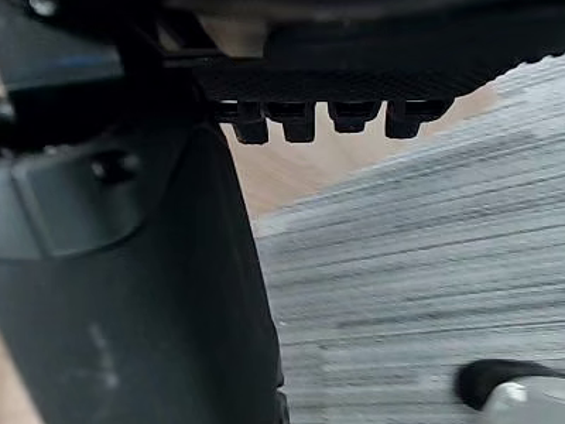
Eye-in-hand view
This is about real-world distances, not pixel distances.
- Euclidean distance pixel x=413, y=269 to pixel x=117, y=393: 576 mm
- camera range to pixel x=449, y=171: 601 mm
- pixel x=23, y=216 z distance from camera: 56 mm
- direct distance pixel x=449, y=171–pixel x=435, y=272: 148 mm
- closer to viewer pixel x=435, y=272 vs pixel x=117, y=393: Pixel x=117, y=393
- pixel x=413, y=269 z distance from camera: 599 mm
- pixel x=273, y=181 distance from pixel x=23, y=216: 549 mm
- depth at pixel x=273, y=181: 603 mm
